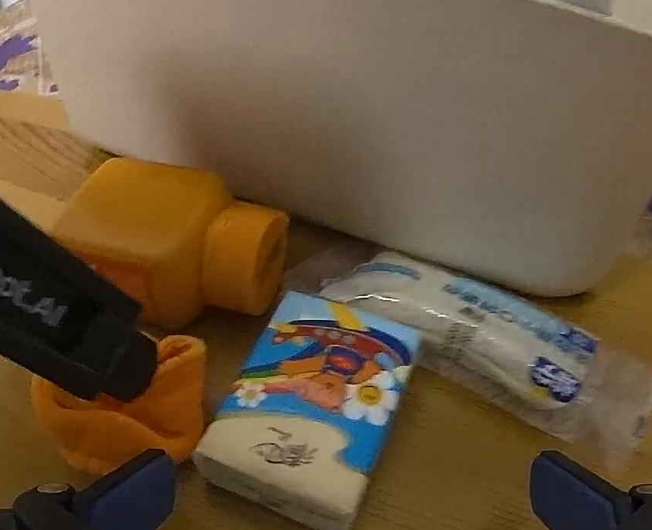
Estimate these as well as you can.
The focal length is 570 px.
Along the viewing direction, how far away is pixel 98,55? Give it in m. 0.209
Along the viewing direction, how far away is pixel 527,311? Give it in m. 0.182
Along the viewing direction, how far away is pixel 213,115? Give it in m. 0.202
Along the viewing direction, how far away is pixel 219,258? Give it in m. 0.181
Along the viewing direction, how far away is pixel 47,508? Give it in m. 0.076
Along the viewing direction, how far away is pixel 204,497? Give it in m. 0.152
